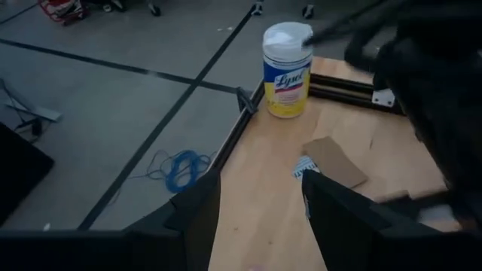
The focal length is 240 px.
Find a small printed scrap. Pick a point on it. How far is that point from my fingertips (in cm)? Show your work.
Where the fingertips would meet: pixel (265, 180), depth ≈ 11.0 cm
Small printed scrap: pixel (306, 160), depth ≈ 54.9 cm
Forward = object depth - fingertip depth = 54.9 - 11.0 = 43.9 cm
Right of the fingertips ≈ 13.5 cm
Down from the fingertips ≈ 3.3 cm
Total distance = √(forward² + right² + down²) = √(43.9² + 13.5² + 3.3²) = 46.0 cm
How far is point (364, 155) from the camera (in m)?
0.548
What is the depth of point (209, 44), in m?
2.528
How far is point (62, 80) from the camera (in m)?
2.435
